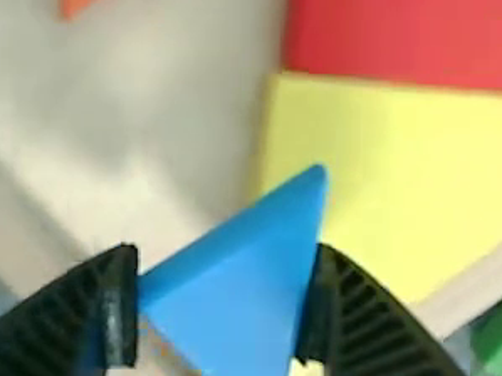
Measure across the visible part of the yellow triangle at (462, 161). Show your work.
True size ≈ 3.5 cm
Edges: (451, 281), (469, 90)
Size in the image = √((469 - 451)² + (281 - 90)²) = 192 px
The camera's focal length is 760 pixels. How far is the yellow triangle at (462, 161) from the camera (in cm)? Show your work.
Distance = focal length × true size / size in the image = 760 × 3.5 / 192 = 13.9 cm
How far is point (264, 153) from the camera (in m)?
0.127
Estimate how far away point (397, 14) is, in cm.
12.1
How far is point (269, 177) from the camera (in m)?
0.128
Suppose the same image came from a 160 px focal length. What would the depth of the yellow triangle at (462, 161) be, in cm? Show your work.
Distance = focal length × true size / size in the image = 160 × 3.5 / 192 = 2.9 cm
